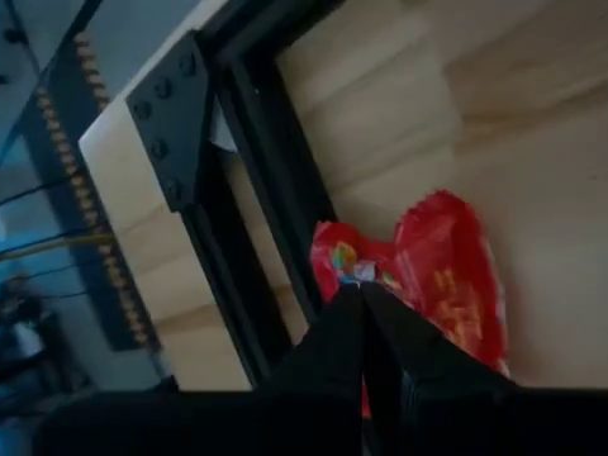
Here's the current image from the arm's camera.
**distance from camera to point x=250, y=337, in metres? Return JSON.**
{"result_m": 0.195}

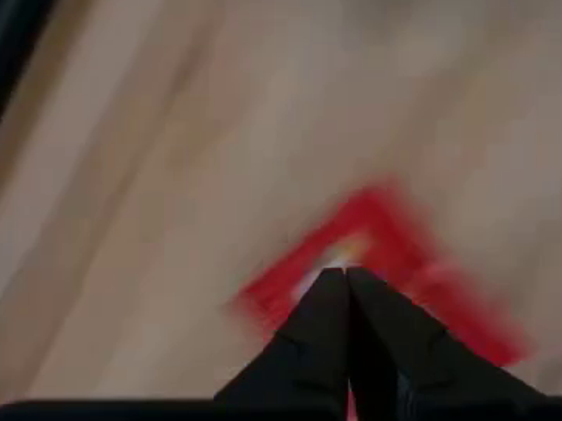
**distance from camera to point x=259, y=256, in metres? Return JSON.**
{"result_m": 0.198}

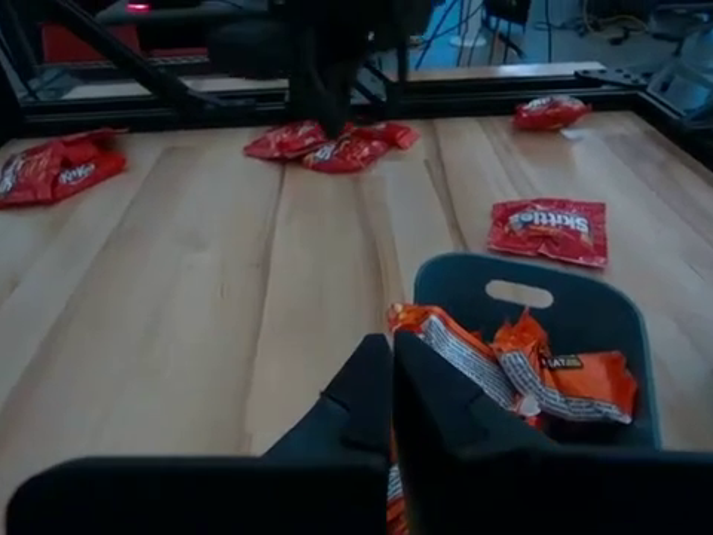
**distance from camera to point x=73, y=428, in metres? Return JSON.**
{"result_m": 0.244}

